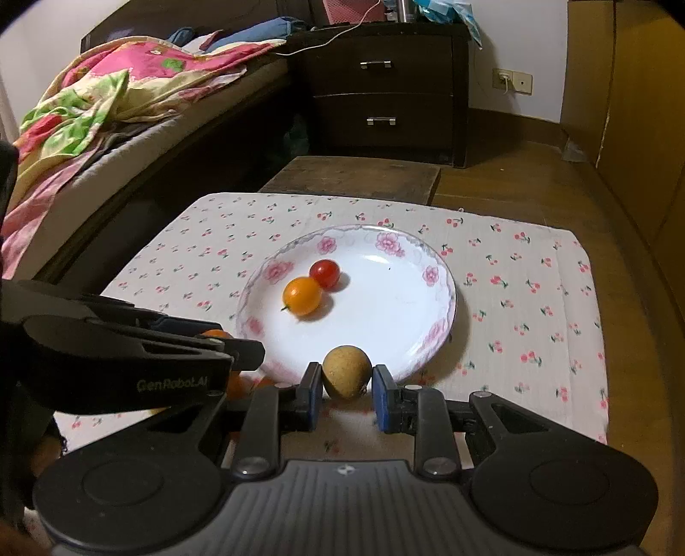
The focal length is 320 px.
Question: If the rule is 'grab the dark drawer chest unless it is closer to the camera than the red tomato near (324, 271)', should the dark drawer chest be grabbed?
Answer: yes

Question: Would the part of the cherry-print cloth near (524, 340) survive a crop that discards the right half of the image?
Answer: no

